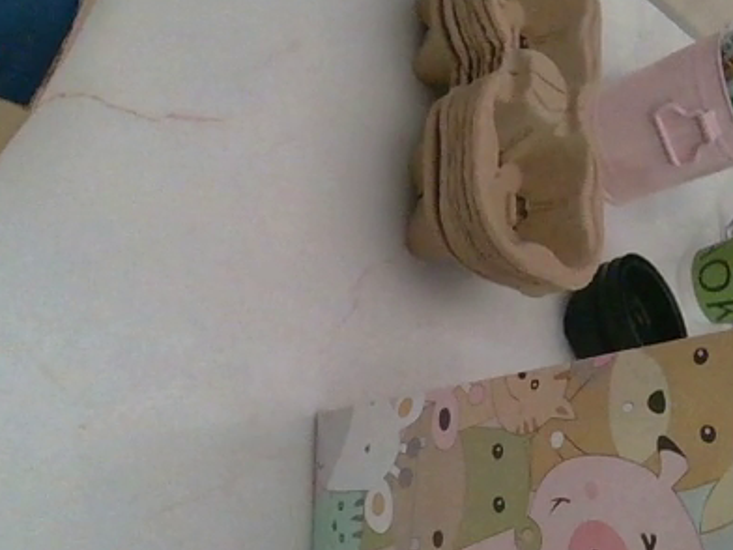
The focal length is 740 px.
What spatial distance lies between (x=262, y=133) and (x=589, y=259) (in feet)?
0.597

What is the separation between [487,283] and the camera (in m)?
0.440

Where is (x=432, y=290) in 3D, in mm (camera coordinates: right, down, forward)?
(37, 9, 409)

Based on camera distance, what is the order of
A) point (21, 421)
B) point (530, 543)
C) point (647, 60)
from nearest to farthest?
1. point (530, 543)
2. point (21, 421)
3. point (647, 60)

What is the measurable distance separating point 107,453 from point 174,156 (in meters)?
0.128

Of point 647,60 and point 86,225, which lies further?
point 647,60

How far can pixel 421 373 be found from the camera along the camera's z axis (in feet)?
1.278

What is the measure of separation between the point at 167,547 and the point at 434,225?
0.613 ft

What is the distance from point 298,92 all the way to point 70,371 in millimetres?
179

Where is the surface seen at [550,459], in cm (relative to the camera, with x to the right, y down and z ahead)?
(5.8, 5.8, 22.5)

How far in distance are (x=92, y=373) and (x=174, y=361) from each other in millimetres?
33

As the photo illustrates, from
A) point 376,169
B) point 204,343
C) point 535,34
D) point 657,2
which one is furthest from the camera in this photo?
point 657,2

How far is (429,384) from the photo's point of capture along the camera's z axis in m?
0.391

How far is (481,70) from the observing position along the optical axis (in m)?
0.383

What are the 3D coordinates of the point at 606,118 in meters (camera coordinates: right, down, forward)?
(0.171, -0.111, 0.520)

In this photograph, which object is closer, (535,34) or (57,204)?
(57,204)

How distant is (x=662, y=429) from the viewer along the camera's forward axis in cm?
19.9

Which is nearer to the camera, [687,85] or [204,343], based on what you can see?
[204,343]

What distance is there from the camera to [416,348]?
391mm

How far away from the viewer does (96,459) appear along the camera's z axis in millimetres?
275

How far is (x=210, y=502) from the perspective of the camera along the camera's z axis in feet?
0.979

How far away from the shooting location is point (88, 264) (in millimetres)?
291

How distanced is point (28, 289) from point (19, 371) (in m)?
0.030
